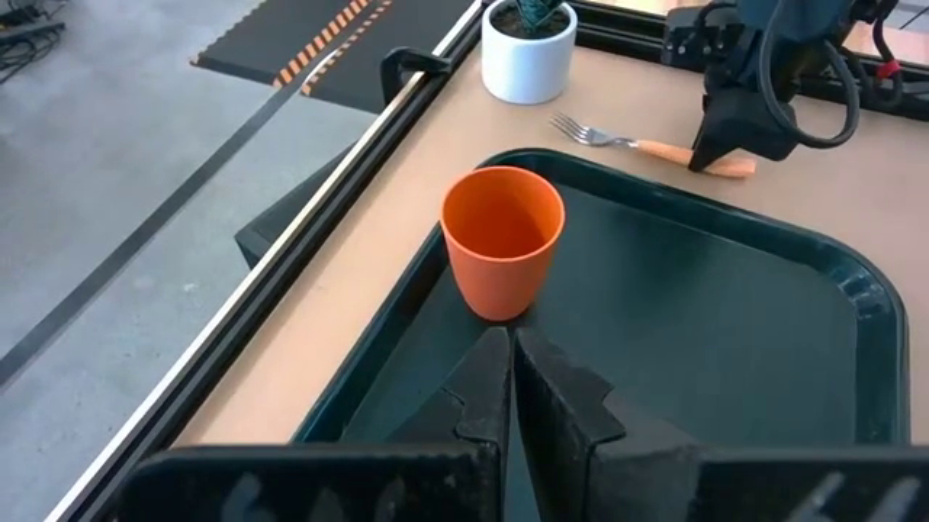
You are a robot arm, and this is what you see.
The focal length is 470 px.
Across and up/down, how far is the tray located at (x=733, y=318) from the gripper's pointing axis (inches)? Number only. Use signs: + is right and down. (+7.9, +4.4)
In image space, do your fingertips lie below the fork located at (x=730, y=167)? yes
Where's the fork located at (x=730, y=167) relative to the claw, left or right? right
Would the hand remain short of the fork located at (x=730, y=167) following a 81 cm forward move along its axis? no
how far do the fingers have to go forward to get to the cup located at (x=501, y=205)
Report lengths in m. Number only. 0.238
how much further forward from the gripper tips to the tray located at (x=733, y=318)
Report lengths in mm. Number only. 242
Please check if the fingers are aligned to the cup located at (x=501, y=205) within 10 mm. no
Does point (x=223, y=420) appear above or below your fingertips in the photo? below
